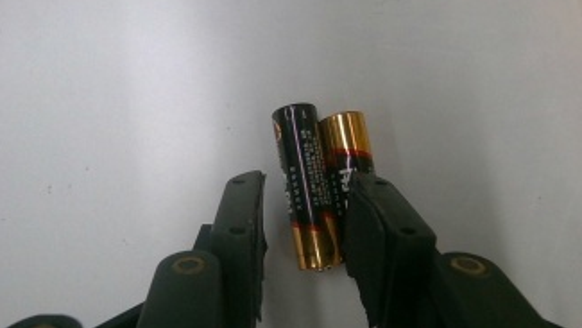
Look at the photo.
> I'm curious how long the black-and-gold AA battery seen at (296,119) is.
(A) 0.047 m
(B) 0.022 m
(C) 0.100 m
(A) 0.047 m
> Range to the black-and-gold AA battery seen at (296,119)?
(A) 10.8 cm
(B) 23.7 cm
(A) 10.8 cm
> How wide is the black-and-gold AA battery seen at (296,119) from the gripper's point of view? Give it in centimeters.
1.1 cm.
